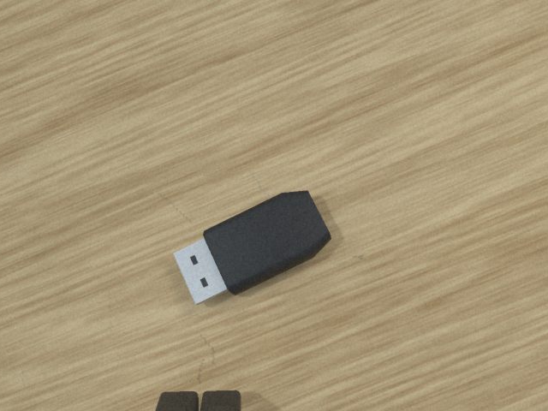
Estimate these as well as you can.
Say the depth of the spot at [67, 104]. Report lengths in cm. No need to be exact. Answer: about 19 cm
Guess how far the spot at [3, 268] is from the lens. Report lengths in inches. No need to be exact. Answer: about 7 in
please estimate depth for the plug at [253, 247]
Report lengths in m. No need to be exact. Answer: about 0.16 m
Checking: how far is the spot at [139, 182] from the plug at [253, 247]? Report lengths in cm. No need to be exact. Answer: about 4 cm
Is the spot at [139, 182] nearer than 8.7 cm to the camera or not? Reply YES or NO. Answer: NO
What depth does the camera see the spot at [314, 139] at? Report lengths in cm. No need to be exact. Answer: about 18 cm
